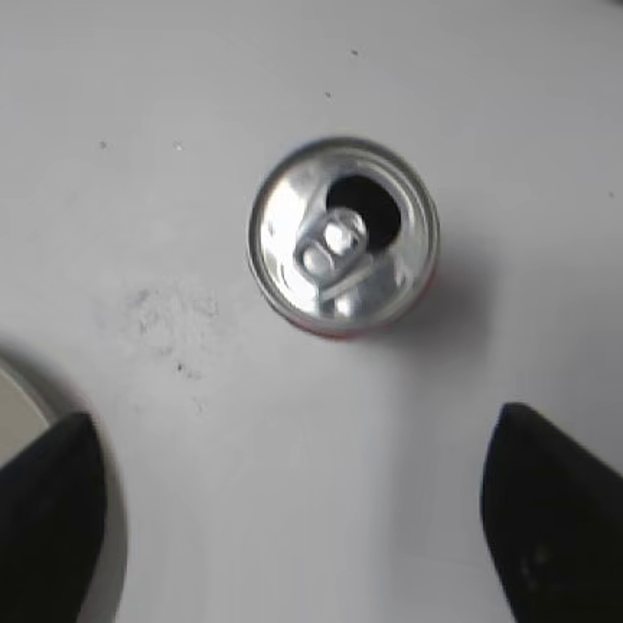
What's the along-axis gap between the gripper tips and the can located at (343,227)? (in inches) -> 3
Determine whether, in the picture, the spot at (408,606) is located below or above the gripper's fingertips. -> Below.
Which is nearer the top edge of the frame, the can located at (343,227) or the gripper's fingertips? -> The can located at (343,227).
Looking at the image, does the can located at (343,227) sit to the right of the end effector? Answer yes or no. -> Yes.
